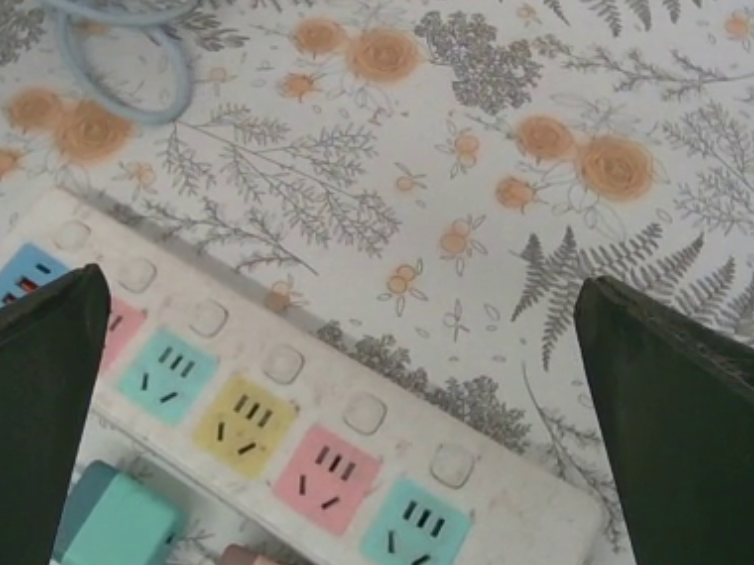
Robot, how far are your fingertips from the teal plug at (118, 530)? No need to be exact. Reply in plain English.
From the fingertips, the distance to the teal plug at (118, 530) comes to 23 cm.
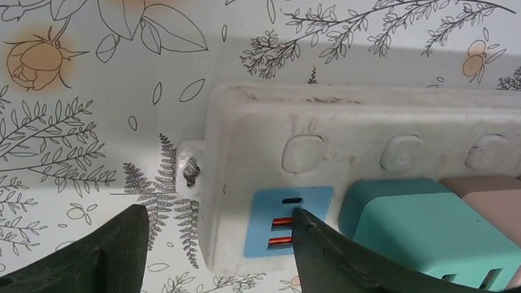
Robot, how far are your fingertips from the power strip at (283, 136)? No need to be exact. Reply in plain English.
From the fingertips, the distance to the power strip at (283, 136) comes to 4 cm.
